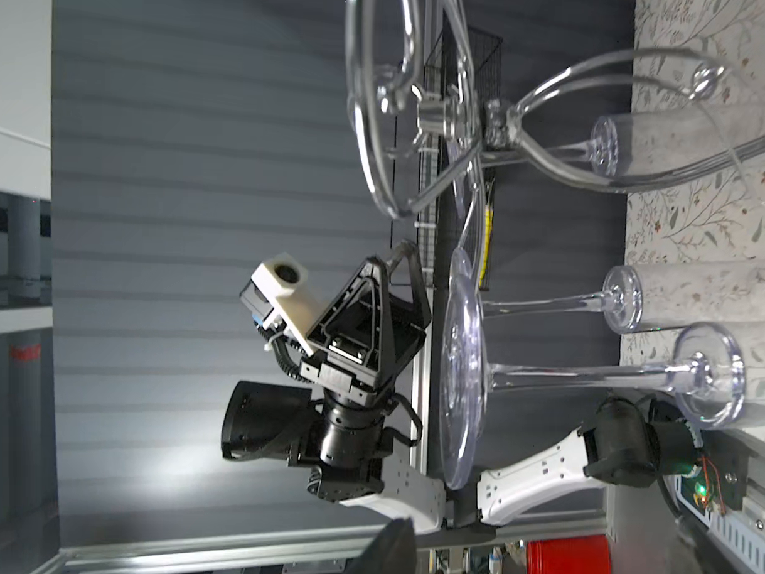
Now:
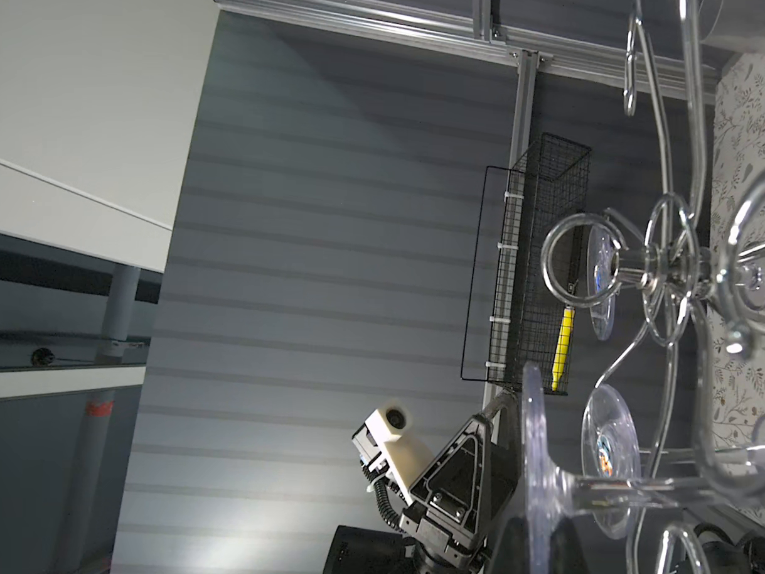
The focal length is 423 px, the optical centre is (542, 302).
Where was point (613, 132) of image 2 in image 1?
[534, 24]
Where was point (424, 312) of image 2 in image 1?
[346, 221]
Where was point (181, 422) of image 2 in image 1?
[102, 343]
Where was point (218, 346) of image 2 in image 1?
[128, 265]
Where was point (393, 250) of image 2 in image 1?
[306, 157]
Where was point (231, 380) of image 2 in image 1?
[149, 298]
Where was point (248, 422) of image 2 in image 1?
[175, 339]
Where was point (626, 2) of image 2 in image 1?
out of view
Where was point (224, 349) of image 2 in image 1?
[136, 268]
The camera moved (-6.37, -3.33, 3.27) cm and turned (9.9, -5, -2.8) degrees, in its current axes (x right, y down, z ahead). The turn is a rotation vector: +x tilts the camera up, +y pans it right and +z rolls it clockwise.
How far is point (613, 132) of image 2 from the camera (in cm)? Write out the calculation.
Match in image 1: (534, 24)
Lens distortion: small, but non-square pixels can throw off triangulation
Depth ≈ 83.9 cm
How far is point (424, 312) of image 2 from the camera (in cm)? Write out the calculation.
Match in image 1: (346, 221)
Lens distortion: small
With the camera's turn undone = (346, 221) rotated by (-9.9, 5, 2.8) degrees = (395, 289)
Shift in x = 395 - 424 = -29 px
Pixels from centre = 395 - 542 = -147 px
Depth = (focal length * move right - pixels from centre * move ahead) / shift = (423 * (-6.37) - (-147) * 3.27) / (-29) = (-2694.51 - (-480.69)) / (-29) = -2213.82 / (-29) = 76.3 cm
